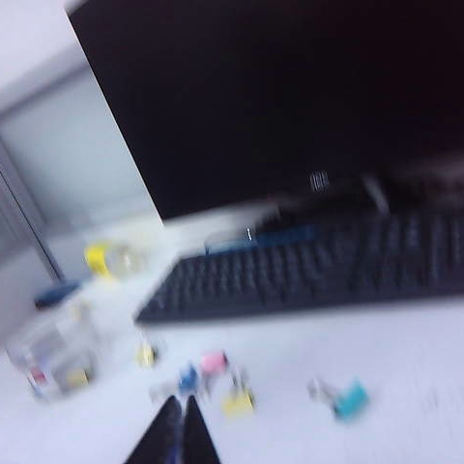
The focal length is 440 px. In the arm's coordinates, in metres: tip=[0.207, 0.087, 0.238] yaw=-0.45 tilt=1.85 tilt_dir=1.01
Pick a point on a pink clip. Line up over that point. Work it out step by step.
Pink clip: pixel (213, 362)
Going straight down, the gripper lands: below the picture
Error right in the picture ≈ -0.066 m
Error up in the picture ≈ 0.299 m
Picture right, in the arm's axes = (cos(yaw), sin(yaw)) = (cos(-0.45), sin(-0.45)) = (0.900, -0.435)
Picture up, in the arm's axes = (-sin(yaw), cos(yaw)) = (0.435, 0.900)
Move = error right · picture right + error up · picture up = -0.066 · (0.900, -0.435) + 0.299 · (0.435, 0.900) = (0.071, 0.298) m
Goal = tip + move = (0.207, 0.087) + (0.071, 0.298) = (0.278, 0.385) m
Distance to move = √(0.071² + 0.298²) = 0.306 m
Lined up before moving (within 0.02 m)? 0.306 ≥ 0.02, so no
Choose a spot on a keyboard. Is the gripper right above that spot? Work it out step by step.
Keyboard: pixel (369, 256)
Going straight down, the gripper lands: below the picture
Error right in the picture ≈ 0.115 m
Error up in the picture ≈ 0.352 m
Picture right, in the arm's axes = (cos(yaw), sin(yaw)) = (cos(-0.45), sin(-0.45)) = (0.900, -0.435)
Picture up, in the arm's axes = (-sin(yaw), cos(yaw)) = (0.435, 0.900)
Move = error right · picture right + error up · picture up = 0.115 · (0.900, -0.435) + 0.352 · (0.435, 0.900) = (0.257, 0.267) m
Goal = tip + move = (0.207, 0.087) + (0.257, 0.267) = (0.464, 0.354) m
Distance to move = √(0.257² + 0.267²) = 0.371 m
Lined up (within 0.02 m)? 0.371 ≥ 0.02, so no
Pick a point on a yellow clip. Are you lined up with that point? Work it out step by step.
Yellow clip: pixel (241, 403)
Going straight down, the gripper lands: below the picture
Error right in the picture ≈ -0.042 m
Error up in the picture ≈ 0.236 m
Picture right, in the arm's axes = (cos(yaw), sin(yaw)) = (cos(-0.45), sin(-0.45)) = (0.900, -0.435)
Picture up, in the arm's axes = (-sin(yaw), cos(yaw)) = (0.435, 0.900)
Move = error right · picture right + error up · picture up = -0.042 · (0.900, -0.435) + 0.236 · (0.435, 0.900) = (0.065, 0.231) m
Goal = tip + move = (0.207, 0.087) + (0.065, 0.231) = (0.272, 0.318) m
Distance to move = √(0.065² + 0.231²) = 0.240 m
Lined up (within 0.02 m)? 0.240 ≥ 0.02, so no
